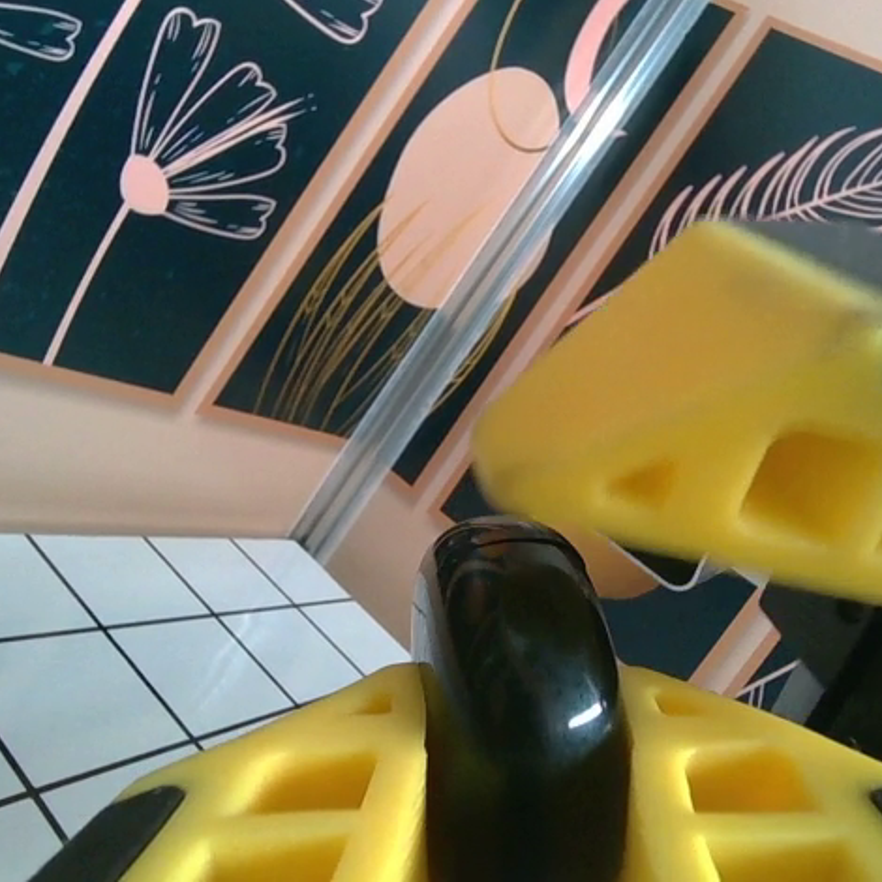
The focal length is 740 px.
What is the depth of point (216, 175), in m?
0.503
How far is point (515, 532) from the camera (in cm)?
8.8
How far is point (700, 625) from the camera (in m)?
0.700
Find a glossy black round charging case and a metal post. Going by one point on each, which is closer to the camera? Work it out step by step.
Glossy black round charging case: pixel (518, 715), depth: about 6.5 cm
Metal post: pixel (483, 284), depth: about 80.5 cm
Comparison: 6.5 < 80.5
Closer to the camera: glossy black round charging case
